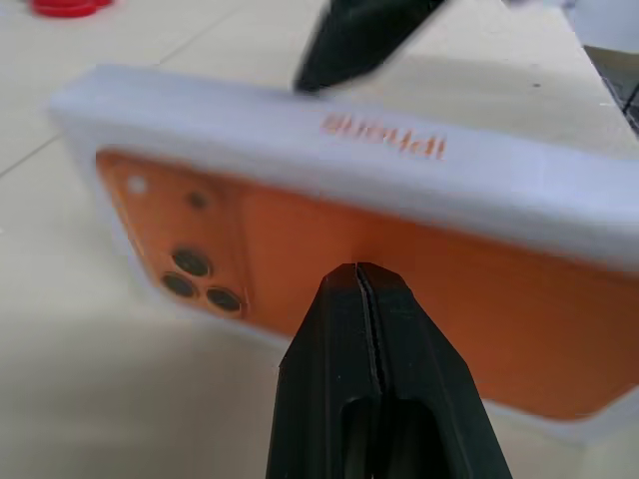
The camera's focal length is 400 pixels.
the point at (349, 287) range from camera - 8 centimetres
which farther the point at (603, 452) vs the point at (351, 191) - the point at (603, 452)
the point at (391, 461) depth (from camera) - 6 centimetres
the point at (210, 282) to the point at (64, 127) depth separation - 3 centimetres
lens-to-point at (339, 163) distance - 9 centimetres
